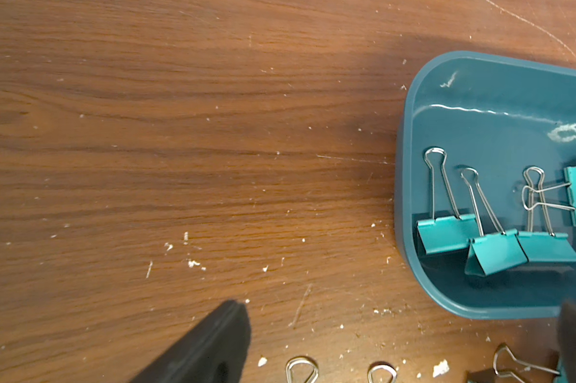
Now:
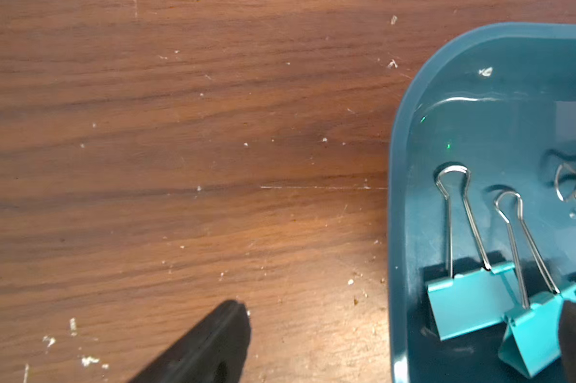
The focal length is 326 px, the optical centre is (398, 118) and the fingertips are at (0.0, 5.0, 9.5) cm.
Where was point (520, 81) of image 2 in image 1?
[479, 97]
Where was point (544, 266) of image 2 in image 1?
[495, 219]
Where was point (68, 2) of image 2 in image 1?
[211, 34]
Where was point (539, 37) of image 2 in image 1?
[486, 60]
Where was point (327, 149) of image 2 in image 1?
[361, 135]
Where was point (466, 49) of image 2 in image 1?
[443, 62]
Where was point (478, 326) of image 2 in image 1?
[450, 248]
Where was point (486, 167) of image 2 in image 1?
[456, 152]
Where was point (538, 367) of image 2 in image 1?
[491, 271]
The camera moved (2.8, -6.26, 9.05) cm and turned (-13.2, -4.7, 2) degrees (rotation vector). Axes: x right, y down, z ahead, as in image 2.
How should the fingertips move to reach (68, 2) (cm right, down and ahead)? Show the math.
In image 1: (211, 34)
Lens distortion: small
Corrected for the turn = (211, 34) rotated by (13.2, 4.7, -2) degrees = (226, -40)
Disparity in x = 226 - 68 = 158 px
Pixels from centre = 226 - 398 = -172 px
Depth = (focal length * move right - pixels from centre * move ahead) / disparity = (326 * 2.8 - (-172) * 9.05) / 158 = (912.8 - (-1556.6)) / 158 = 2469.4 / 158 = 15.6 cm
Right of the camera: about -15.8 cm
Down from the camera: about -5.3 cm
From the fingertips = (right, down, depth) - fingertips = (-15.8, -5.3, 15.6) - (0.0, 5.0, 9.5) = (-15.8, -10.3, 6.1) cm
Between the fingers? no
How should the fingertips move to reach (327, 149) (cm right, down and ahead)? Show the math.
In image 1: (361, 135)
Lens distortion: small
Corrected for the turn = (361, 135) rotated by (13.2, 4.7, -2) degrees = (387, 60)
Disparity in y = 60 - 149 = -89 px
Pixels from centre = 60 - 118 = -58 px
Depth = (focal length * move down - pixels from centre * move ahead) / disparity = (326 * (-6.26) - (-58) * 9.05) / (-89) = (-2040.76 - (-524.9)) / (-89) = -1515.86 / (-89) = 17.0 cm
Right of the camera = (x - centre x) * depth / focal length = (327 - 398) * 17.0 / 326 = -3.7 cm
Down from the camera = (y - centre y) * depth / focal length = (149 - 118) * 17.0 / 326 = 1.6 cm
From the fingertips = (right, down, depth) - fingertips = (-3.7, 1.6, 17.0) - (0.0, 5.0, 9.5) = (-3.7, -3.4, 7.5) cm
Between the fingers? no
